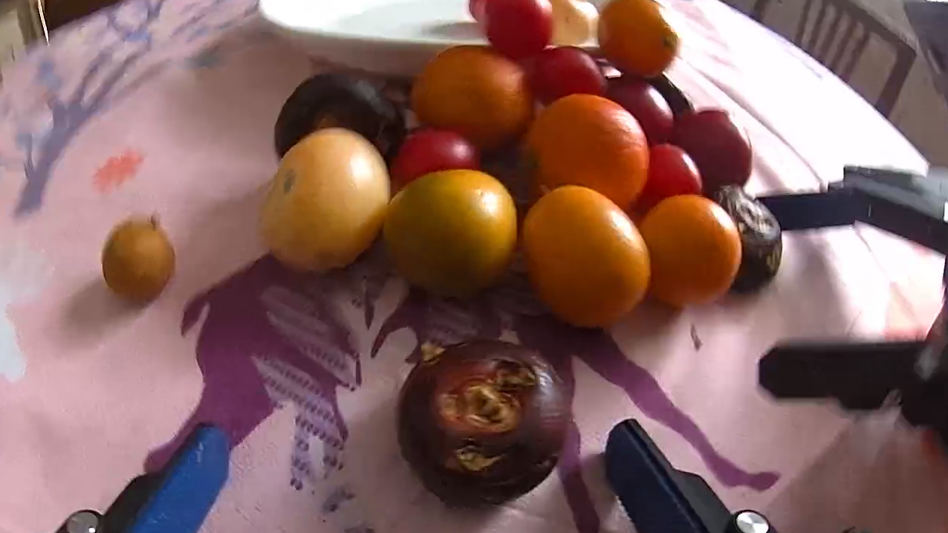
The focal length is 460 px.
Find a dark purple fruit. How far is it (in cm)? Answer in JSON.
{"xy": [485, 407], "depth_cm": 9.7}
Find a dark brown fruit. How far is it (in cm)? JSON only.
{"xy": [757, 226], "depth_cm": 12.9}
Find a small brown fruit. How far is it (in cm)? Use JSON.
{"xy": [138, 253], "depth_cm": 12.7}
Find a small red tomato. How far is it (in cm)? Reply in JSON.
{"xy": [559, 71], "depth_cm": 14.5}
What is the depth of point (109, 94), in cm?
23.2
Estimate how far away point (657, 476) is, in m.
0.081
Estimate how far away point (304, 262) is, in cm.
13.0
